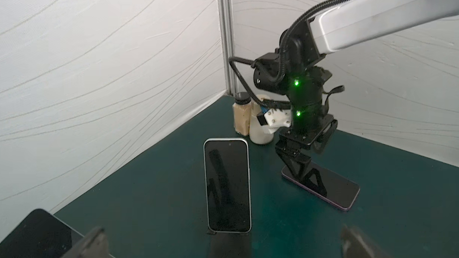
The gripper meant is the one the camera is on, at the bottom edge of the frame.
The distance from the gripper fingertips to the black phone stand located at (231,246) is what?
Options: 84.1 cm | 17.7 cm | 38.6 cm
-> 38.6 cm
